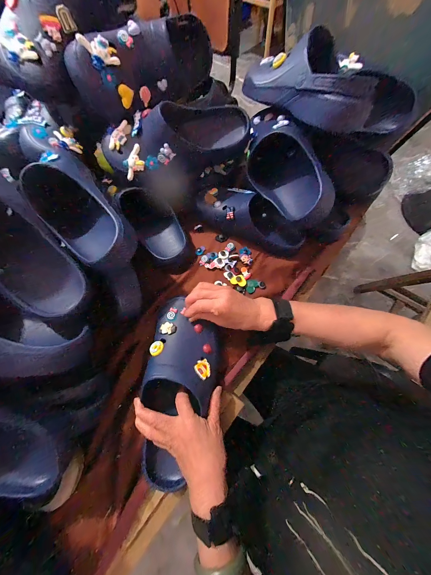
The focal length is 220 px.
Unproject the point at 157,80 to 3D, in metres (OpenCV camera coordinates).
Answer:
(-0.107, -0.382, 0.399)

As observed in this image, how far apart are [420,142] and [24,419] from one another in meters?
1.77

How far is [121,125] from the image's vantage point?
0.41m

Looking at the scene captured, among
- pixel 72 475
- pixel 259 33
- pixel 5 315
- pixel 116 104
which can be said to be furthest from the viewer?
pixel 259 33

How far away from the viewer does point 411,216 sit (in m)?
1.17

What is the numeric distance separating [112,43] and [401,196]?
138.0 centimetres

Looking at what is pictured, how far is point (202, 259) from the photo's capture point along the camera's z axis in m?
0.49

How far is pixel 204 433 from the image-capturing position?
0.30 metres

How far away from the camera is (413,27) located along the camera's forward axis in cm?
34.9

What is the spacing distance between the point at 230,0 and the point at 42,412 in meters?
1.43

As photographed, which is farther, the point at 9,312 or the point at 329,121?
the point at 329,121

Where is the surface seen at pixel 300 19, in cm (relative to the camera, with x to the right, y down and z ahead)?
(17.6, -55.8, 44.9)

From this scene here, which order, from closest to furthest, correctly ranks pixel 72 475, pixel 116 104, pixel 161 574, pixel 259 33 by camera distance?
pixel 72 475
pixel 116 104
pixel 161 574
pixel 259 33

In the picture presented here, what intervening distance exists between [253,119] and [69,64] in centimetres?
33.3

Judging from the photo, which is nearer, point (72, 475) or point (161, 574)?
point (72, 475)

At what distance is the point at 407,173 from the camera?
3.812ft

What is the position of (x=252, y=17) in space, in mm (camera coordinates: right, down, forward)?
(281, -2037, 1632)

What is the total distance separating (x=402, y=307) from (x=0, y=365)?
120.3cm

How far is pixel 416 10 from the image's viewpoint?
338mm

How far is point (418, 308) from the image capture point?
828 mm

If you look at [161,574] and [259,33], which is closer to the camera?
[161,574]

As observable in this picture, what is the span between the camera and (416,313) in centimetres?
84.2

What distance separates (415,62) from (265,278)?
44.2 cm
